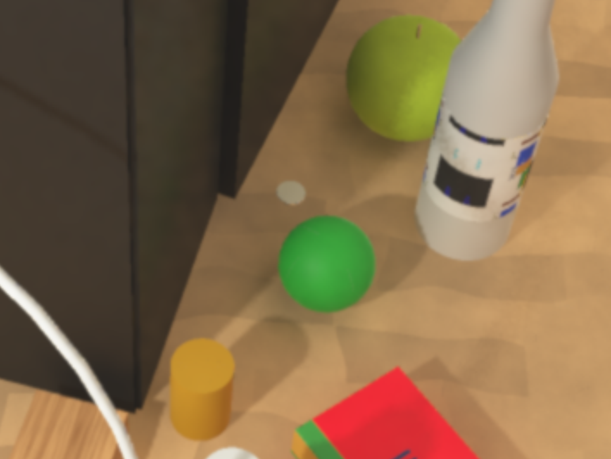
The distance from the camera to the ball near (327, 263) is 82 centimeters.
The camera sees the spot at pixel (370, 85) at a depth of 90 centimeters.
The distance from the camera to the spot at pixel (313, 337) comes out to 85 centimeters.
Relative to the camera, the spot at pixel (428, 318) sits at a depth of 87 centimeters.
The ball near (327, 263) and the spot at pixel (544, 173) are 19 centimeters apart.
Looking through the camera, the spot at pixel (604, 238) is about 92 centimeters away.
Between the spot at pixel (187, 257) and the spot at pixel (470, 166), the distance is 17 centimeters.
